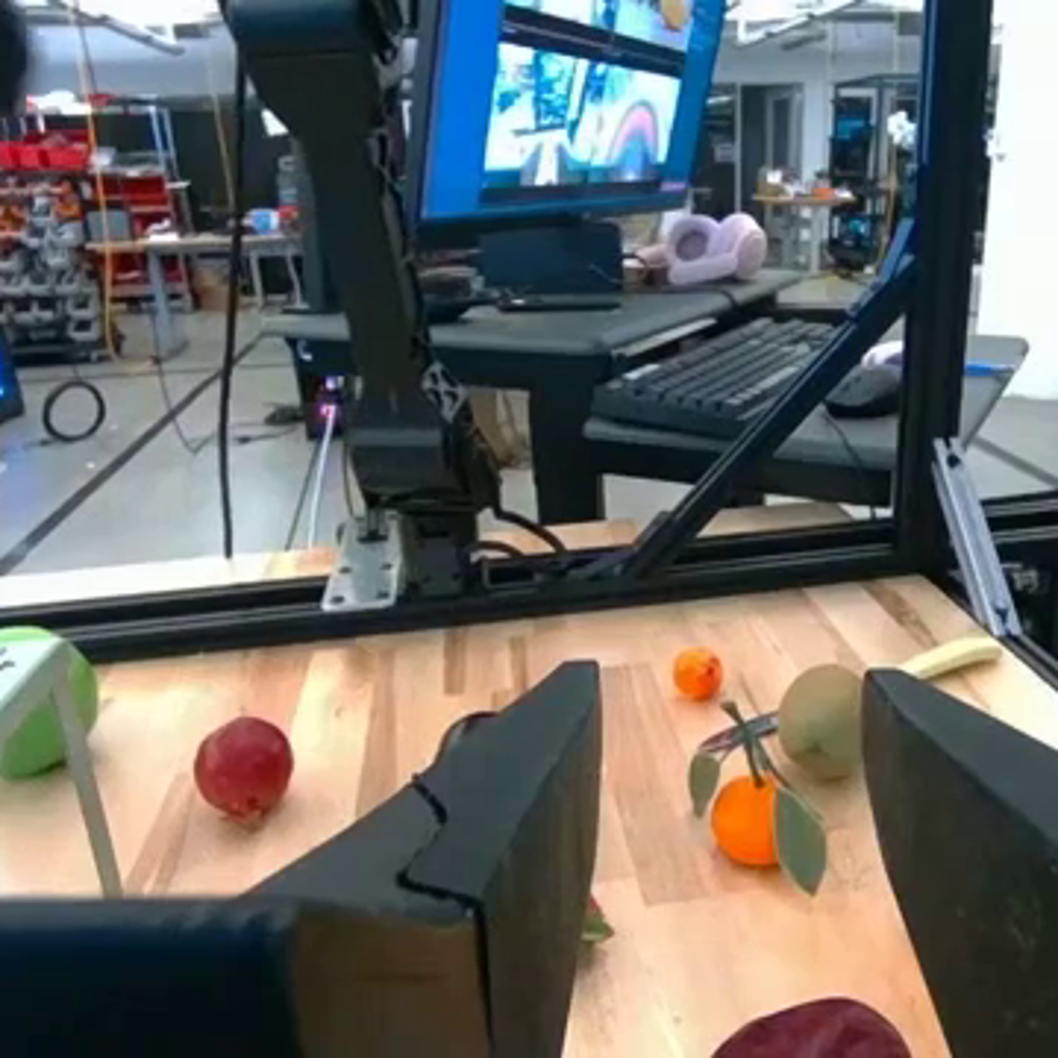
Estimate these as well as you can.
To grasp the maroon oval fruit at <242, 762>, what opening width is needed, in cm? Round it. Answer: About 5 centimeters.
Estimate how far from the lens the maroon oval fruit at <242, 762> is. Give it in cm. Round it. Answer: Its depth is about 47 centimeters.
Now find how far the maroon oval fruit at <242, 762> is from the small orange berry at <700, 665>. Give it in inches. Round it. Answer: 10 inches
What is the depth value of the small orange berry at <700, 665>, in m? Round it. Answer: Maybe 0.57 meters.
